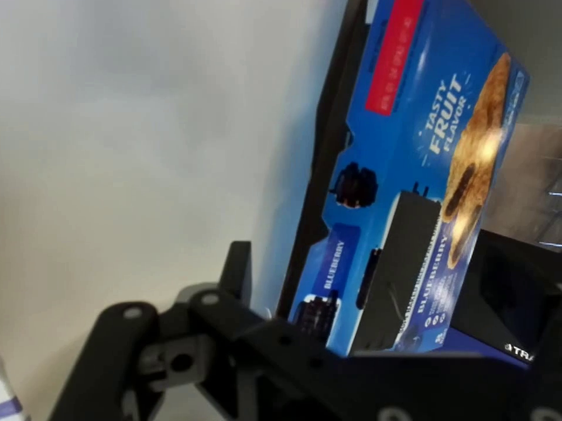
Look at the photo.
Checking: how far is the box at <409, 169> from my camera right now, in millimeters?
202 millimeters.

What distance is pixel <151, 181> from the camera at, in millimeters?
163 millimeters.

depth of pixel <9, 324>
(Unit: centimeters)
14.3 centimeters.

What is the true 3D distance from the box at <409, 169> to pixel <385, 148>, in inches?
0.9 inches.

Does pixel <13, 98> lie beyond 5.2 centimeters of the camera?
Yes.

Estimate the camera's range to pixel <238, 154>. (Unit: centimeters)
18.7 centimeters.

